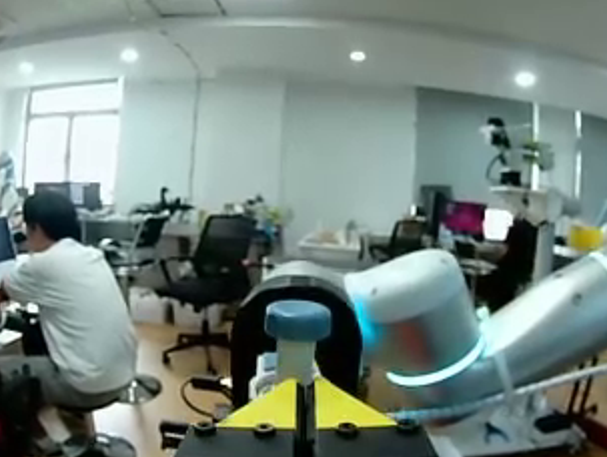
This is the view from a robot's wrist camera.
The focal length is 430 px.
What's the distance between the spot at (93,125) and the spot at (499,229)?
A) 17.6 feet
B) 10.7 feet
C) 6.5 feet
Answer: A
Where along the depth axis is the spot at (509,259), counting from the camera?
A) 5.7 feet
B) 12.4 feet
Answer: B
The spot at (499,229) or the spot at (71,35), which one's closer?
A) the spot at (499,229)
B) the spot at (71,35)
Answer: B
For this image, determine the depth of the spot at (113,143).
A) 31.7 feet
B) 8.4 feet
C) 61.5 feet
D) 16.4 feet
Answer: D
